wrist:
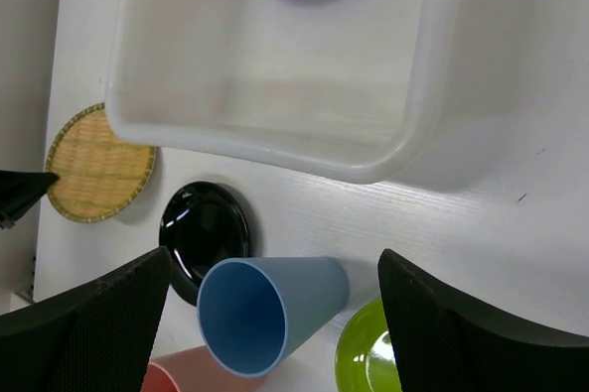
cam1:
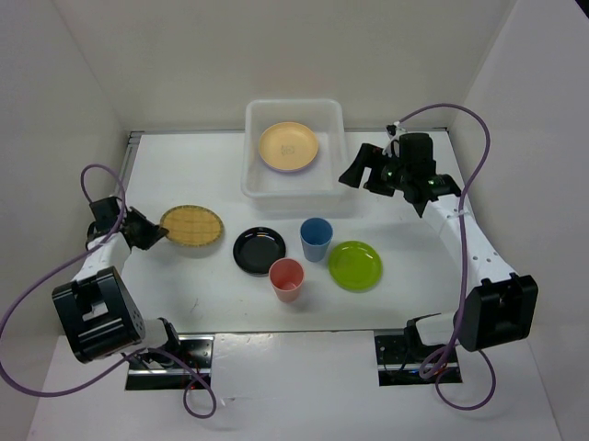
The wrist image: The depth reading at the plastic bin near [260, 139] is 11 inches.
